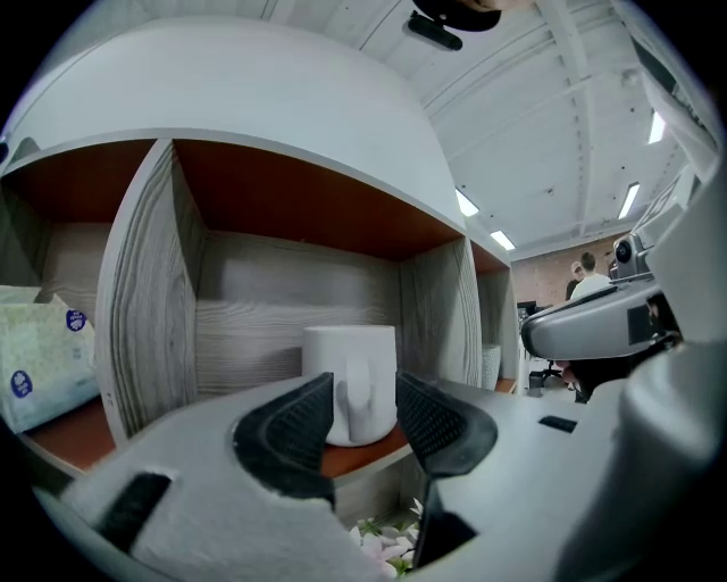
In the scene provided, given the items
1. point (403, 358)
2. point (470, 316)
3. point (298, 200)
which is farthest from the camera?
point (403, 358)

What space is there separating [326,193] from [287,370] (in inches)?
7.71

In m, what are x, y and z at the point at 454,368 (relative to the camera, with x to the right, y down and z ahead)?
(0.121, 0.106, 0.203)

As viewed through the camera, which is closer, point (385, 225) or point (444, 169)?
point (385, 225)

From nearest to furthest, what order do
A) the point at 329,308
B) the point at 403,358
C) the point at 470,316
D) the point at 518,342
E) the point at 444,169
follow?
1. the point at 470,316
2. the point at 329,308
3. the point at 403,358
4. the point at 518,342
5. the point at 444,169

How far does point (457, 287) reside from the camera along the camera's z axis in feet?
0.687

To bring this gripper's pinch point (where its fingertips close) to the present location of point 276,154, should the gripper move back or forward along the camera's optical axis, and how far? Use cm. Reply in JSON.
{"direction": "back", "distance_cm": 2.4}

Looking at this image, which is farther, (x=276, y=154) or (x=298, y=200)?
(x=298, y=200)

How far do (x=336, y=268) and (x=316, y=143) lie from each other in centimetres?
24.9

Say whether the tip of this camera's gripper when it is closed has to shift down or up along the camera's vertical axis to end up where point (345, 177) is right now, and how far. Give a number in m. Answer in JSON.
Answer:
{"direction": "up", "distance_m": 0.137}

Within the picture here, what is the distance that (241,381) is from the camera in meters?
0.156

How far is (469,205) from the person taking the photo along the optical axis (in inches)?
70.76

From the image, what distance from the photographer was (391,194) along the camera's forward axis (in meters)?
0.135

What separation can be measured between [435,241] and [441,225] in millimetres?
43

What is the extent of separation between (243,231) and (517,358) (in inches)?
22.46

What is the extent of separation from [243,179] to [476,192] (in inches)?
118.16

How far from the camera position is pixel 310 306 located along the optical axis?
0.215 metres

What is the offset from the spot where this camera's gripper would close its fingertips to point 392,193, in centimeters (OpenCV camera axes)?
(1.6, -13.6, 2.5)

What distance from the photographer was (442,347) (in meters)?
0.223

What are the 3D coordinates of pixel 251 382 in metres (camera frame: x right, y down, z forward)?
(-0.129, 0.106, 0.162)

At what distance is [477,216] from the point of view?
2702 mm

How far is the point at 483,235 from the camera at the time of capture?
3.210 metres

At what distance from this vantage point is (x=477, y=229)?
2767mm

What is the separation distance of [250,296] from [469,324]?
264mm

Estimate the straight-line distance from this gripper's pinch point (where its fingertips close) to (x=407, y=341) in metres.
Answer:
0.186

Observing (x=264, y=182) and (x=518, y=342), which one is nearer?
(x=264, y=182)

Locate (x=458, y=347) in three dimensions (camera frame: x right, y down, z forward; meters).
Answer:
(0.123, 0.075, 0.202)
